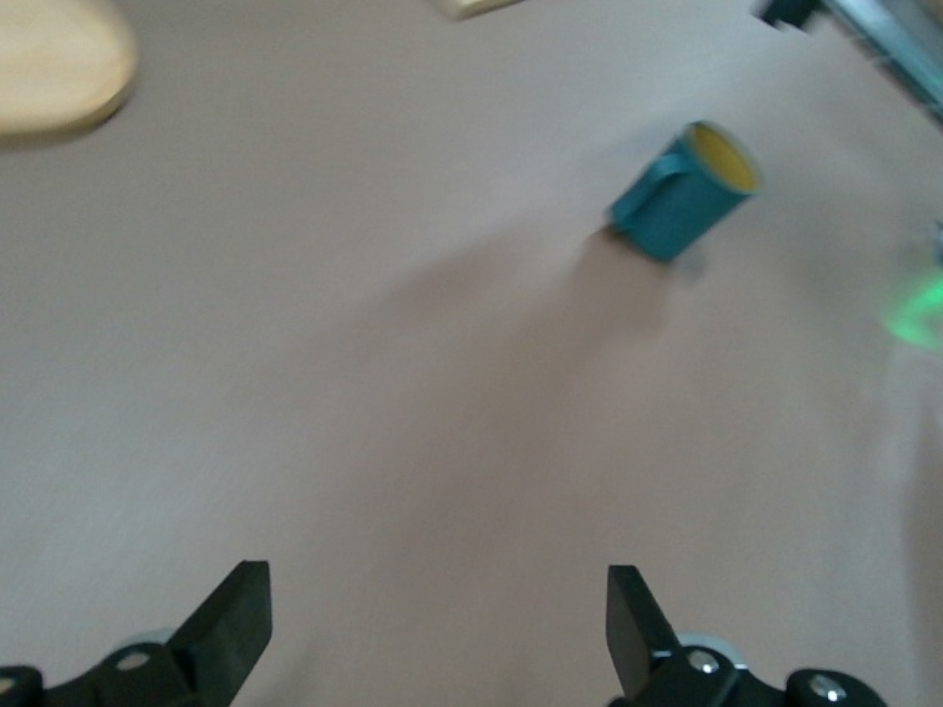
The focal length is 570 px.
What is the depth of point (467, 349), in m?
0.37
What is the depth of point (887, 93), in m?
1.32
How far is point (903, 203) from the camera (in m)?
0.96
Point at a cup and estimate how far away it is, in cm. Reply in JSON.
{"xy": [705, 176], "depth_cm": 44.3}
